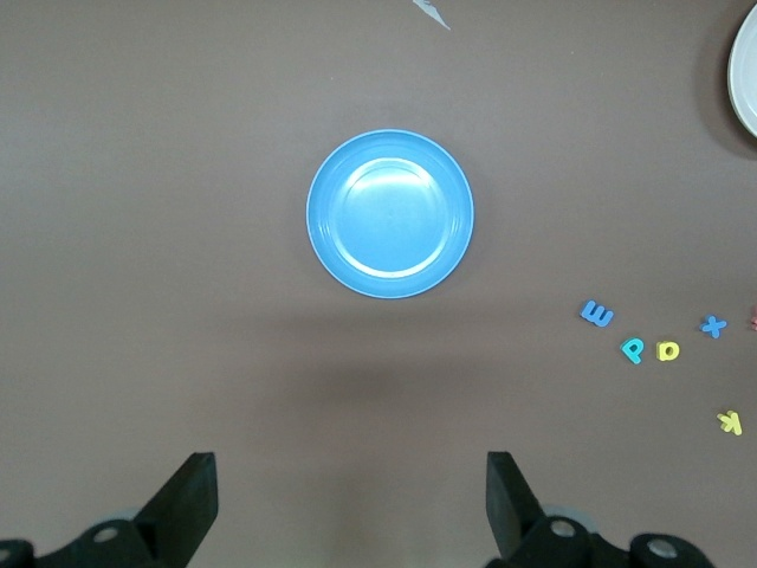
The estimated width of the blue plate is 196 millimeters.
